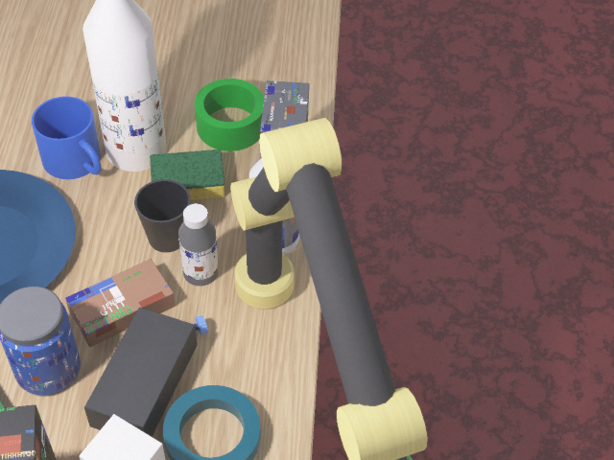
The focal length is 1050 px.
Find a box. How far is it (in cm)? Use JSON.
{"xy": [143, 372], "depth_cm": 124.3}
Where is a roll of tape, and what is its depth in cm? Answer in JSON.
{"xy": [209, 402], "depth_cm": 125.8}
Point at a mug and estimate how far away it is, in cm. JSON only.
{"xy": [70, 150], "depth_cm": 144.3}
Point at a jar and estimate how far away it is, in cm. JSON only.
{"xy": [38, 340], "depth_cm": 118.3}
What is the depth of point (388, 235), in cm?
233.4
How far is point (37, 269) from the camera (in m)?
1.378
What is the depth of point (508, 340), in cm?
217.3
